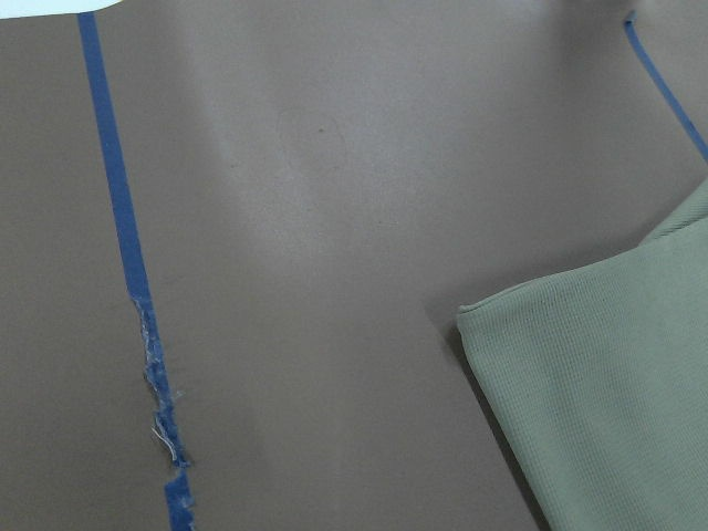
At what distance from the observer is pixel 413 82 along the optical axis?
0.355 meters

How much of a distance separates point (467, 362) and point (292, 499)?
0.114 meters

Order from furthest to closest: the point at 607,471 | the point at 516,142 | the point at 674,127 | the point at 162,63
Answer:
the point at 674,127 → the point at 516,142 → the point at 162,63 → the point at 607,471

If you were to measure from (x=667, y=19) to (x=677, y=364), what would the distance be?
0.314 metres

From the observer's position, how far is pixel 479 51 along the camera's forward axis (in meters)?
0.380

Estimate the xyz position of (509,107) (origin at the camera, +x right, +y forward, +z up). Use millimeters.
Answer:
(109, 362, 113)

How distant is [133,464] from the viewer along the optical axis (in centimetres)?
23.1

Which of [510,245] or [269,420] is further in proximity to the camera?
[510,245]

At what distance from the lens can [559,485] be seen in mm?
258

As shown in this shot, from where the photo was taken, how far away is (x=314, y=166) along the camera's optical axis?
312mm

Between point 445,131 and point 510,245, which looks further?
point 445,131

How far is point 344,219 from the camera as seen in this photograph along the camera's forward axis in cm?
30.1

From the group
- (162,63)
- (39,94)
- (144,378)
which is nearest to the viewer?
(144,378)

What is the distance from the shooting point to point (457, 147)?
33.9 centimetres

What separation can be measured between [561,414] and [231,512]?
174 millimetres

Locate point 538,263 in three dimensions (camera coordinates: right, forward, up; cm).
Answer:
(11.3, 31.6, 0.3)

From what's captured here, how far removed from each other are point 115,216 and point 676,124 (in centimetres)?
39.8

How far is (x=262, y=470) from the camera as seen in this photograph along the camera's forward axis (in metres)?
0.240

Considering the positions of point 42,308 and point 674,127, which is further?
point 674,127

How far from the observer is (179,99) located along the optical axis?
31.3 centimetres

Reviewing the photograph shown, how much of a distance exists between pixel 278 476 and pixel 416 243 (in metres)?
0.148

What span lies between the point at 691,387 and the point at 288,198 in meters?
0.259

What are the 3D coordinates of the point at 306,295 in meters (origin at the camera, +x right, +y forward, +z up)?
(-0.026, 0.278, -0.015)
